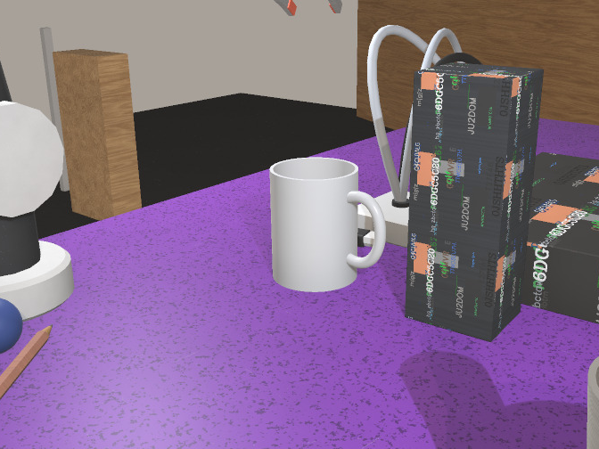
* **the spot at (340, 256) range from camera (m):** 0.637
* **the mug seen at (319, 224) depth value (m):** 0.621
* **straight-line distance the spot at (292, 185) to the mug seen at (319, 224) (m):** 0.040
